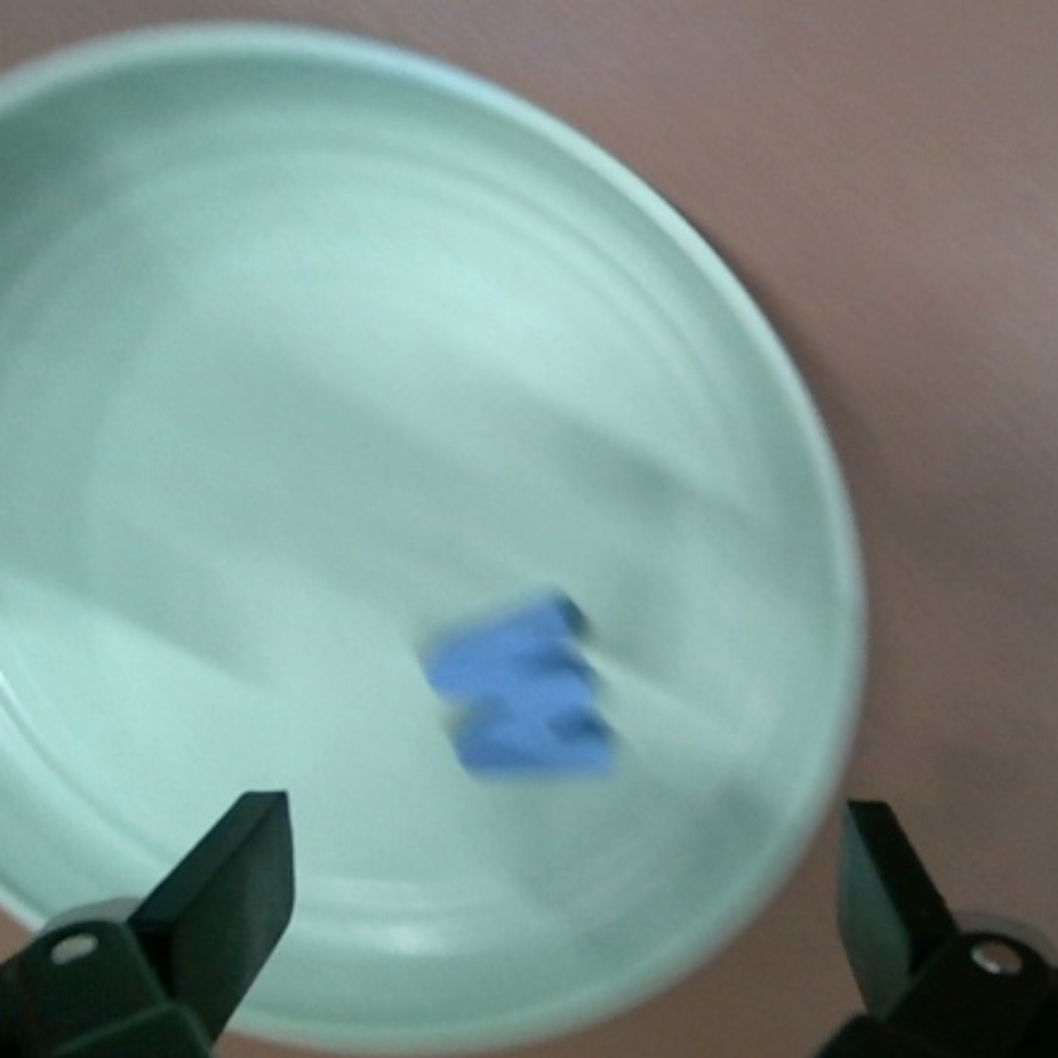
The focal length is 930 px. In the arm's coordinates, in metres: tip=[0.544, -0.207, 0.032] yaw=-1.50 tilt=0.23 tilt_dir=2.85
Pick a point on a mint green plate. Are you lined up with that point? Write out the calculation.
Mint green plate: pixel (140, 344)
Where the gripper would land: (588, 751)
Offset right in the image: about -0.085 m
Offset up in the image: about 0.084 m
Image right, in the arm's axes = (cos(yaw), sin(yaw)) = (cos(-1.50), sin(-1.50)) = (0.071, -0.997)
Image up, in the arm's axes = (-sin(yaw), cos(yaw)) = (0.997, 0.071)
Move = offset right * image right + offset up * image up = -0.085 * (0.071, -0.997) + 0.084 * (0.997, 0.071) = (0.078, 0.091) m
Target = tip + move = (0.544, -0.207) + (0.078, 0.091) = (0.622, -0.116) m
Length of the move = sqrt(0.078^2 + 0.091^2) = 0.120 m
Lined up (within 0.02 m)? 0.120 >= 0.02, so no
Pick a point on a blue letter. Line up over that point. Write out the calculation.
Blue letter: pixel (524, 689)
Where the gripper would land: (588, 751)
Offset right in the image: about -0.012 m
Offset up in the image: about 0.015 m
Image right, in the arm's axes = (cos(yaw), sin(yaw)) = (cos(-1.50), sin(-1.50)) = (0.071, -0.997)
Image up, in the arm's axes = (-sin(yaw), cos(yaw)) = (0.997, 0.071)
Move = offset right * image right + offset up * image up = -0.012 * (0.071, -0.997) + 0.015 * (0.997, 0.071) = (0.014, 0.013) m
Target = tip + move = (0.544, -0.207) + (0.014, 0.013) = (0.558, -0.194) m
Length of the move = sqrt(0.014^2 + 0.013^2) = 0.019 m
Lined up already (within 0.02 m)? 0.019 < 0.02, so yes
